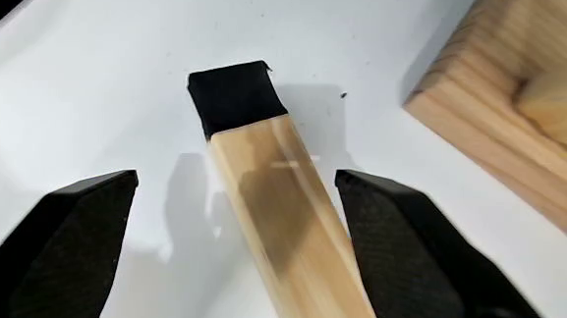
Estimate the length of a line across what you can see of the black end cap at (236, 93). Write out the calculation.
Physical size ≈ 4.1 cm
Edge pixels: (194, 107), (271, 83)
Size in the image = sqrt((271 - 194)^2 + (107 - 83)^2) = 81 px
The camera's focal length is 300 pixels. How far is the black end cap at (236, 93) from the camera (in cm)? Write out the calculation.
Depth = focal length * physical size / size in the image = 300 * 4.1 / 81 = 15.2 cm
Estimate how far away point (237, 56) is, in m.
0.153
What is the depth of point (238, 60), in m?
0.153
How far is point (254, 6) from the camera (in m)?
0.161
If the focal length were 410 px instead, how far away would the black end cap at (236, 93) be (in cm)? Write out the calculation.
Depth = focal length * physical size / size in the image = 410 * 4.1 / 81 = 20.8 cm
